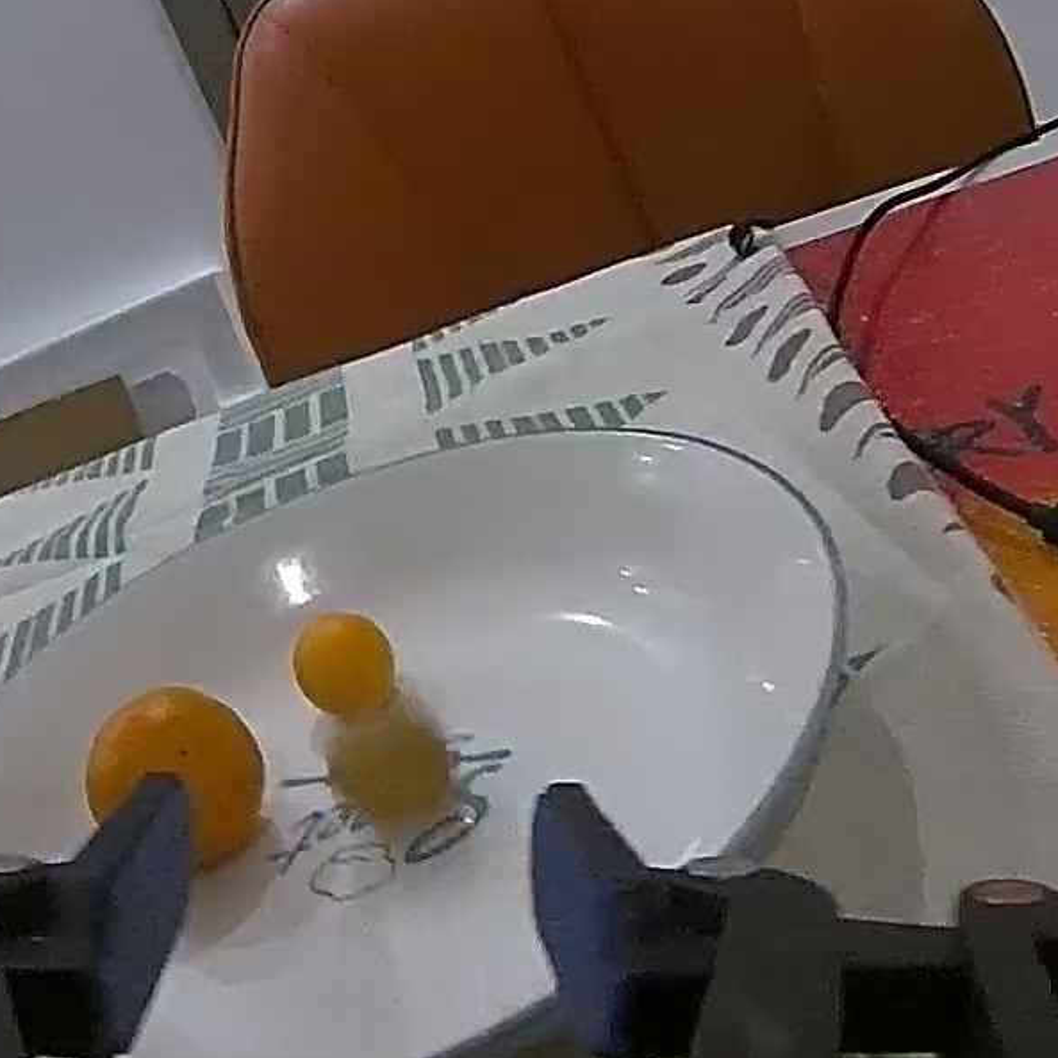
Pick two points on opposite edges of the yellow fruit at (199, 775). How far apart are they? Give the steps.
Real size ≈ 3.8 cm
Opposite edges: (96, 733), (261, 801)
Apparent size = √((261 - 96)² + (801 - 733)²) = 178 px
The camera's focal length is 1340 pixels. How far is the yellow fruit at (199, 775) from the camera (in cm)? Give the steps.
Depth = focal length × real size / apparent size = 1340 × 3.8 / 178 = 28.6 cm
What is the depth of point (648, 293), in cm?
48.5
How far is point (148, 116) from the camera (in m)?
1.679
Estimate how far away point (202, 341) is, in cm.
177.2
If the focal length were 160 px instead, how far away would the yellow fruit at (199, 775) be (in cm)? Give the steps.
Depth = focal length × real size / apparent size = 160 × 3.8 / 178 = 3.4 cm
